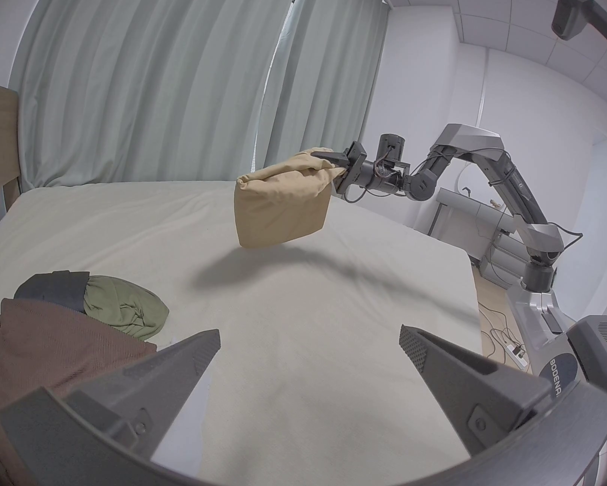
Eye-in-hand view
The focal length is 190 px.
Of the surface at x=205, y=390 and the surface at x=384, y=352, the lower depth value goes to the surface at x=205, y=390.
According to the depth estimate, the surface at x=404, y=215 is 85.0 inches from the camera.
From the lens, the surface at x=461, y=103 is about 65.9 inches away.
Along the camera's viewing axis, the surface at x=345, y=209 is 45.7 inches out.
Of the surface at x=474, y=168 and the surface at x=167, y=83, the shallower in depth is the surface at x=167, y=83.
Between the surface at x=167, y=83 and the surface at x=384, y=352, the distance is 54.1 inches.
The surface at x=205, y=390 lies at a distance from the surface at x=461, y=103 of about 127.9 inches.
